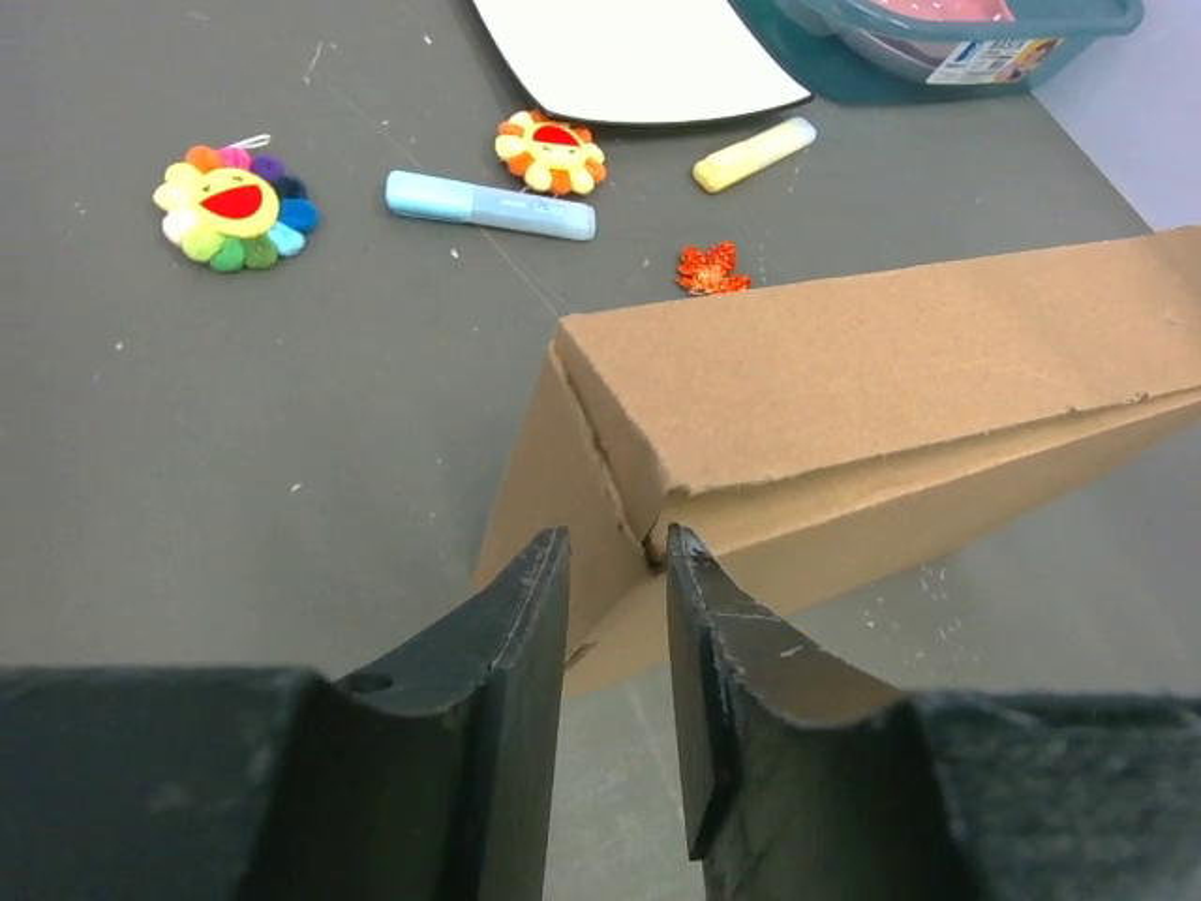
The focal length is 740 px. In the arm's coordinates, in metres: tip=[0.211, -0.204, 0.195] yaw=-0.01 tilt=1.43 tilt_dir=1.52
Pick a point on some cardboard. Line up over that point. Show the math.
Cardboard: at (839, 430)
Spot straight below the gripper: (498, 722)
Error right in the picture ≈ 0.051 m
Error up in the picture ≈ 0.031 m
Picture right, in the arm's axes = (cos(yaw), sin(yaw)) = (cos(-0.01), sin(-0.01)) = (1.000, -0.010)
Picture up, in the arm's axes = (-sin(yaw), cos(yaw)) = (0.010, 1.000)
Move = error right · picture right + error up · picture up = 0.051 · (1.000, -0.010) + 0.031 · (0.010, 1.000) = (0.051, 0.030) m
Target = tip + move = (0.211, -0.204) + (0.051, 0.030) = (0.262, -0.174) m
Length of the move = √(0.051² + 0.030²) = 0.059 m
Lined up to begin with (within 0.02 m)? 0.059 ≥ 0.02, so no
